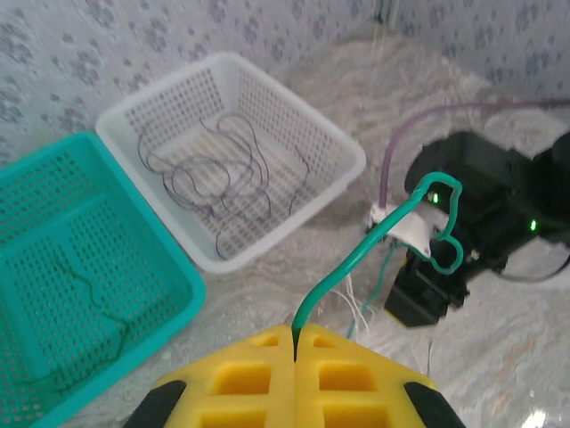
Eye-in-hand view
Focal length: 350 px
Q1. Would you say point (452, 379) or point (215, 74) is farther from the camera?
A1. point (215, 74)

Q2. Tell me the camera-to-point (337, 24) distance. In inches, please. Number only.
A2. 30.9

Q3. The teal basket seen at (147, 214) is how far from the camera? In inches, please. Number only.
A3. 17.0

